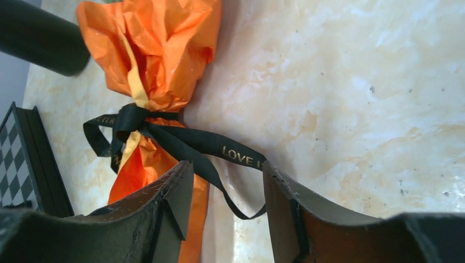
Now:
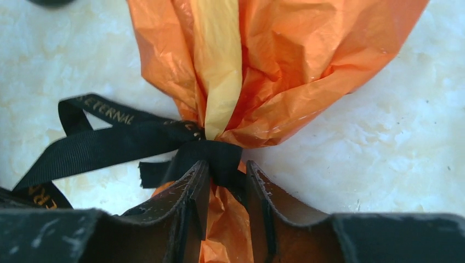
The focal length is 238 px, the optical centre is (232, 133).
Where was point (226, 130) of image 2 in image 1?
[149, 100]
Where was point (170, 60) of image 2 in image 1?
[111, 70]
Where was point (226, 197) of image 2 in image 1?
[155, 142]
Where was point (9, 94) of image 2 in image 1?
[65, 136]
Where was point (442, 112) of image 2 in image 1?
[309, 33]
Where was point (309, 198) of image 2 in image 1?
[232, 134]
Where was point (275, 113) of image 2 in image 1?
[163, 75]
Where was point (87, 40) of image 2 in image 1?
[96, 85]
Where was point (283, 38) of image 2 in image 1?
[148, 30]
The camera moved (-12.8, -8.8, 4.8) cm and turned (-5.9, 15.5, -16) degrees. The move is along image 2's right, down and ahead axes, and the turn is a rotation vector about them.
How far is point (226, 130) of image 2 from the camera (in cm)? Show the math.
In image 1: (149, 100)
Lens distortion: small
With the camera's turn undone = (149, 100) rotated by (5.9, -15.5, 16) degrees = (84, 33)
Parallax in x = 84 - 226 = -142 px
Pixels from centre = 84 - 232 = -148 px
Depth = (focal length * move right - pixels from centre * move ahead) / parallax = (238 * (-12.8) - (-148) * 4.8) / (-142) = (-3046.4 - (-710.4)) / (-142) = -2336 / (-142) = 16.5 cm
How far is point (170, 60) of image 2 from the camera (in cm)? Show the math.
In image 1: (111, 70)
Lens distortion: small
With the camera's turn undone = (111, 70) rotated by (5.9, -15.5, 16) degrees = (41, -22)
Parallax in x = 41 - 170 = -129 px
Pixels from centre = 41 - 232 = -191 px
Depth = (focal length * move right - pixels from centre * move ahead) / parallax = (238 * (-12.8) - (-191) * 4.8) / (-129) = (-3046.4 - (-916.8)) / (-129) = -2129.6 / (-129) = 16.5 cm
